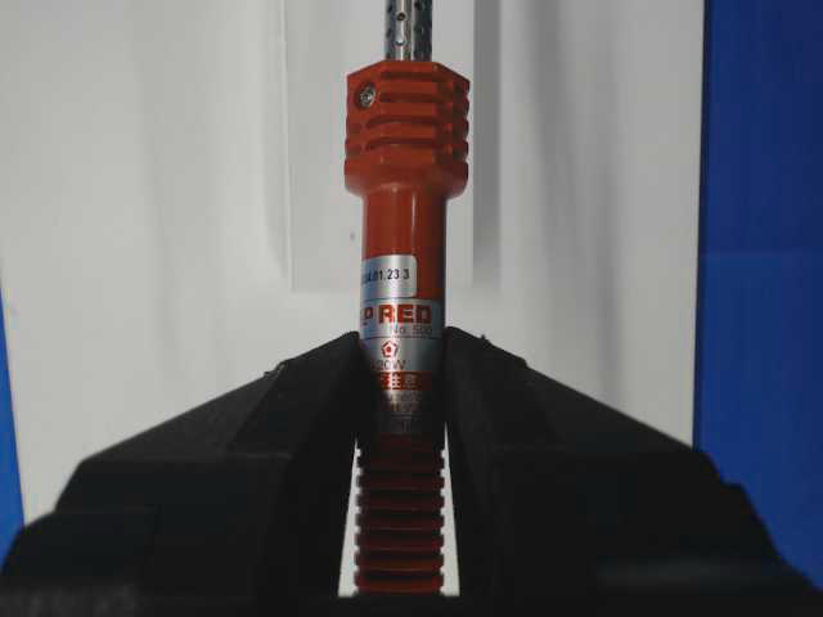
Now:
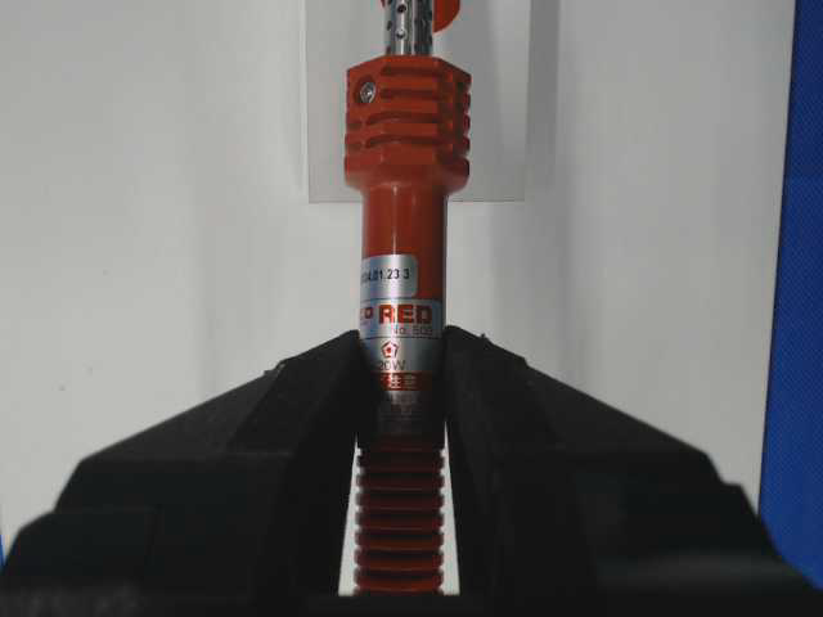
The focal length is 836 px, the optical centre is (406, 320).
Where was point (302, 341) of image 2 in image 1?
hidden
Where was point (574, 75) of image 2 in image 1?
[514, 176]
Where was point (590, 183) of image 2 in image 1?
[531, 265]
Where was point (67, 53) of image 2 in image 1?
[90, 169]
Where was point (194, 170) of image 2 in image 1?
[196, 262]
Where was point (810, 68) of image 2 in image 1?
[717, 163]
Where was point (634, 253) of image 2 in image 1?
[571, 323]
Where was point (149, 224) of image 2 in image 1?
[158, 308]
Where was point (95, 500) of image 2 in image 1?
on the gripper
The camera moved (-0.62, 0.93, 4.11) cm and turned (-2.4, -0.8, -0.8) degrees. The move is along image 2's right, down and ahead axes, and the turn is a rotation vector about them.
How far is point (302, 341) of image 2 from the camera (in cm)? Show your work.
Match in image 1: hidden, so can't triangulate
Estimated depth ~ 22.8 cm
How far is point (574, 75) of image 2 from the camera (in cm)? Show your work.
Match in image 1: (514, 176)
Lens distortion: small
With the camera's turn undone = (514, 176) rotated by (2.4, 0.8, 0.8) degrees = (529, 141)
Parallax in y = 141 - 75 = 66 px
Pixels from centre = 141 - 320 = -179 px
Depth = (focal length * move down - pixels from centre * move ahead) / parallax = (836 * 0.93 - (-179) * 4.11) / 66 = (777.48 - (-735.69)) / 66 = 1513.17 / 66 = 22.9 cm
